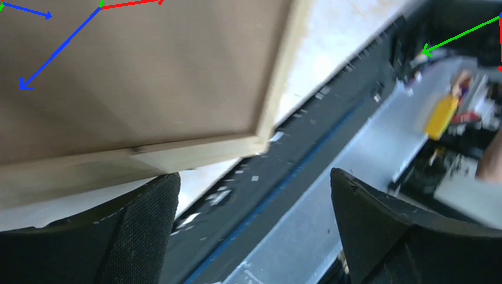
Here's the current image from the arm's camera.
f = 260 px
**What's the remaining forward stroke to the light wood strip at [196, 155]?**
1.5 centimeters.

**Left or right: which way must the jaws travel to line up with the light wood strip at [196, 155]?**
Left.

